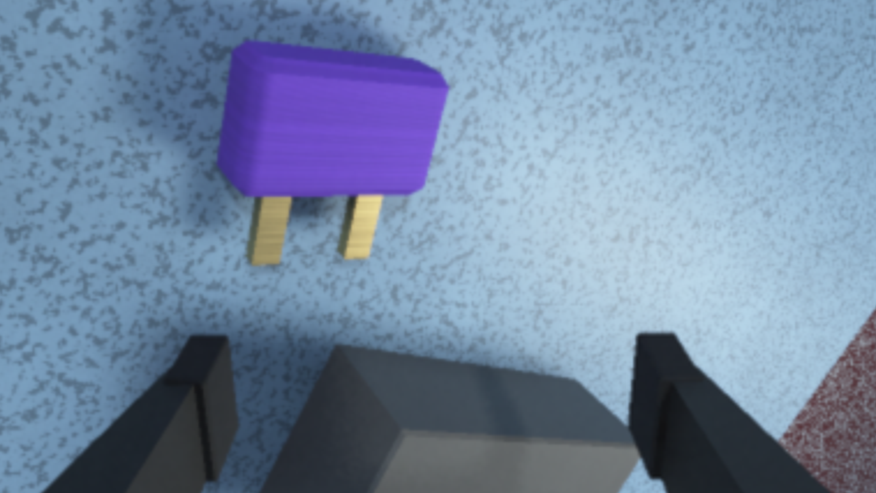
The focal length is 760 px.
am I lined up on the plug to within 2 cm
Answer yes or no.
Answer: no
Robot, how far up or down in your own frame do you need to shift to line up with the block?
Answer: down 5.3 cm
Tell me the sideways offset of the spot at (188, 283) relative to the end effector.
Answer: left 5.3 cm
